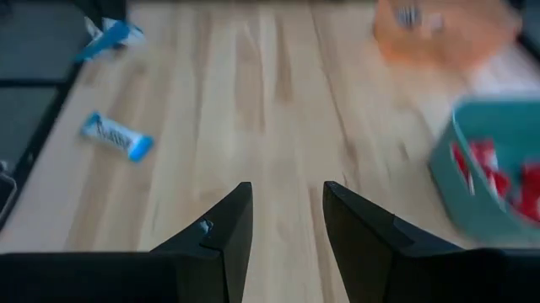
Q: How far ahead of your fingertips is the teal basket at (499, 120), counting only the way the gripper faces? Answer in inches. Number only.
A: 8.0
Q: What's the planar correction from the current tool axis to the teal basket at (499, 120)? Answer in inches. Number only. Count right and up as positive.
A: (9.9, -0.9)
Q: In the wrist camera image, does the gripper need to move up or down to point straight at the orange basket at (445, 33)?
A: up
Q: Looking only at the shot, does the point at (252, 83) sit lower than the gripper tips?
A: no
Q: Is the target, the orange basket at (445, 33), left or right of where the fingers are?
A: right
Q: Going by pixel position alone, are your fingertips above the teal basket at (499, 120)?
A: no
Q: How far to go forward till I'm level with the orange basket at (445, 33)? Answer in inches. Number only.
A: 12.9
